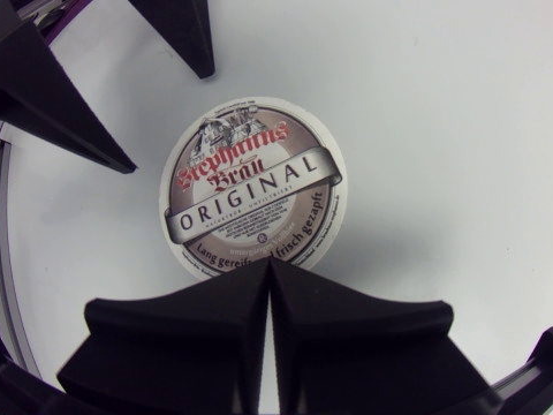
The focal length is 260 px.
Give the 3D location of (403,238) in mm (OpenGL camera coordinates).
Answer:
(57, -14, -107)

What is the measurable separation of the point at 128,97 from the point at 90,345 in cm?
18.7

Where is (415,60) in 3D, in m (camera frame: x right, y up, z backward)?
(0.081, 0.084, -0.119)

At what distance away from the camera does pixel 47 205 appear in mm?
177

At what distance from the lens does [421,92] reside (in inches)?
4.54

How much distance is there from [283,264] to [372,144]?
0.229ft

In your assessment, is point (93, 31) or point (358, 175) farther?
point (93, 31)

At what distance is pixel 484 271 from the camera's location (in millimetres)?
93

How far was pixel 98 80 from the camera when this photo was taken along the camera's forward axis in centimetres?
18.9

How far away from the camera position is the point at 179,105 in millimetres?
151

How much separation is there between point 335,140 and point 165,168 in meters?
0.097

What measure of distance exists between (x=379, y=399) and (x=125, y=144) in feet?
0.627

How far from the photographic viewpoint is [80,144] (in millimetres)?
78

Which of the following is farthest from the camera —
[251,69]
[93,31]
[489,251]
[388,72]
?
[93,31]

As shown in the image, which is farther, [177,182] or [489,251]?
[177,182]

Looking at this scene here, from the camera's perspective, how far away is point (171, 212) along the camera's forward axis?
13.7 cm

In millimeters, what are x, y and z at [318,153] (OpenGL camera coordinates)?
(20, 26, -123)

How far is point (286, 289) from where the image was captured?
0.083 m

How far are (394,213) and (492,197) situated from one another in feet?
0.184

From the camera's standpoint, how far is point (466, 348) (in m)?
0.088

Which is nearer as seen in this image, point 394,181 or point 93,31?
point 394,181

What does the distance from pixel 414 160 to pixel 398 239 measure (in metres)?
0.038

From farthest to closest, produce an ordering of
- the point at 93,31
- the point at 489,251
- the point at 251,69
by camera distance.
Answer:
the point at 93,31
the point at 251,69
the point at 489,251
